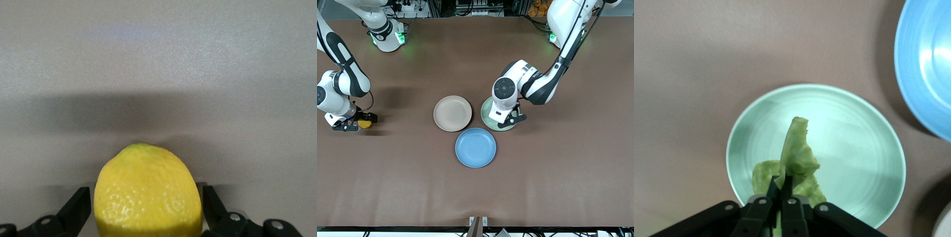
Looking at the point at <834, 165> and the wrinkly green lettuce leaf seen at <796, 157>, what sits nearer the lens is the wrinkly green lettuce leaf seen at <796, 157>.
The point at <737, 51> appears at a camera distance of 22.1 cm.
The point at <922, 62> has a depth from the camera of 18.4 cm.
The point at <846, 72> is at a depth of 20.7 cm.
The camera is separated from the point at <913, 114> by 19.2 cm.
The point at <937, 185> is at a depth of 22.2 cm.
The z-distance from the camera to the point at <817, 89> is 20.7 cm.
